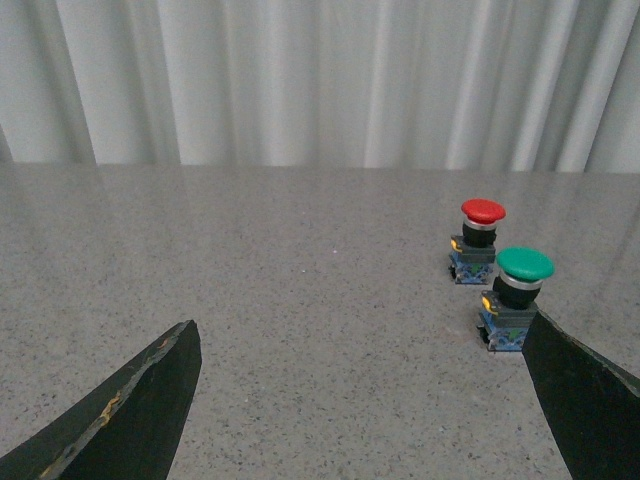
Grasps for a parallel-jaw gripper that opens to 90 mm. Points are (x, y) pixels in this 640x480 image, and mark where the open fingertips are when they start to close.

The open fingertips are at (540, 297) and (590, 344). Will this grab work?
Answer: No

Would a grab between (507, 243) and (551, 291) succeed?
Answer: No

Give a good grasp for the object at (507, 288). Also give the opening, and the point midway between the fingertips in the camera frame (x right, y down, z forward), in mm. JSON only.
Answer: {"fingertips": [[474, 282], [559, 306]], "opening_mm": 59, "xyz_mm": [146, 36, 296]}

